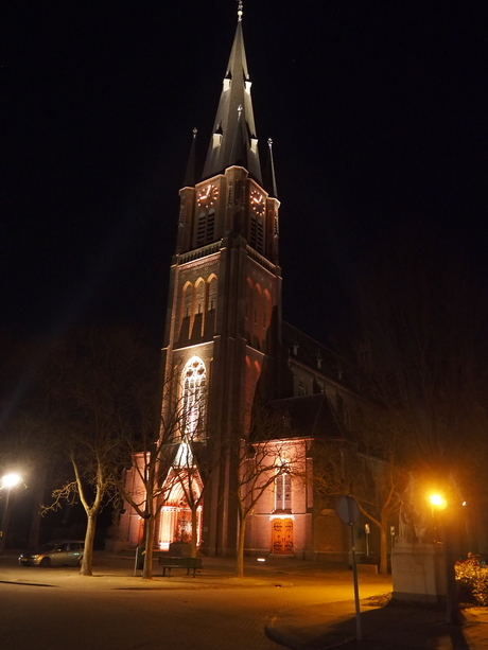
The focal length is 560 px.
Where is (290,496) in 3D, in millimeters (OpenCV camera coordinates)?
(3527, 13136, 43125)

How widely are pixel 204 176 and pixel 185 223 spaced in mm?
6031

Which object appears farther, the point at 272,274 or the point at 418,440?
the point at 272,274

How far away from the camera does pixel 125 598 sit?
17.2 m

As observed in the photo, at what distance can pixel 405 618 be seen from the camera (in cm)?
1376

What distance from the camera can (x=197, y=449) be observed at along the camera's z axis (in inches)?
1789

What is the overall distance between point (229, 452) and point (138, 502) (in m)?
12.9

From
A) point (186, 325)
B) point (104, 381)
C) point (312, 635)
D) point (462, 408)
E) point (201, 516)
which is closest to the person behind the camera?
point (312, 635)

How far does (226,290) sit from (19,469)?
2272 centimetres

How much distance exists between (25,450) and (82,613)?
79.9 ft

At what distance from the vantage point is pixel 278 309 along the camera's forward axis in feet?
178

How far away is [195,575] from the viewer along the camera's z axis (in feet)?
87.7

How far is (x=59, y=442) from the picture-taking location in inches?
1475

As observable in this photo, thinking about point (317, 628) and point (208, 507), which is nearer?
point (317, 628)

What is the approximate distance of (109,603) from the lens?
51.9 feet

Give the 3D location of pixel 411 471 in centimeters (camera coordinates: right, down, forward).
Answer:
(508, 445, 1716)

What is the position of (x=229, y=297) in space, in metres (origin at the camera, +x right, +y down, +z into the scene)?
(-1.26, -2.42, 49.56)

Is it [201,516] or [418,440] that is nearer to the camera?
[418,440]

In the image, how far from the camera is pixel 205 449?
44.7 metres

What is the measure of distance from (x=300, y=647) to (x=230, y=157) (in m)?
52.9

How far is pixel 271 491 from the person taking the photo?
43.9 m

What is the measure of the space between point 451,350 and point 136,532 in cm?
3913

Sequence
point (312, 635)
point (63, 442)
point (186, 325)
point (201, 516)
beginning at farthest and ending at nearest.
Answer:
point (186, 325) > point (201, 516) > point (63, 442) > point (312, 635)
